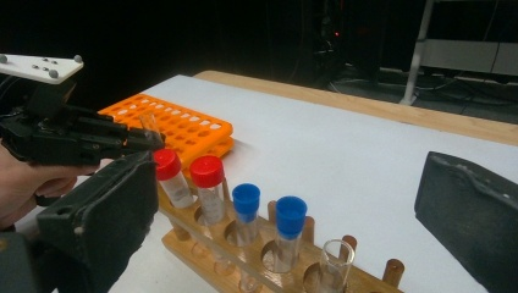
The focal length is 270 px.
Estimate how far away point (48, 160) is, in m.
0.235
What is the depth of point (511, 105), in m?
1.505
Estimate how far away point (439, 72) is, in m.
1.889
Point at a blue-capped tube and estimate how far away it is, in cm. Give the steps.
Position in the image: (290, 206)
Edge pixels: (277, 233), (300, 234)
Apparent size = √((300 − 277)² + (234 − 233)²) = 23 px
True size ≈ 1.2 cm
Distance from the camera = focal length × true size ÷ apparent size = 270 × 1.2 ÷ 23 = 14.1 cm
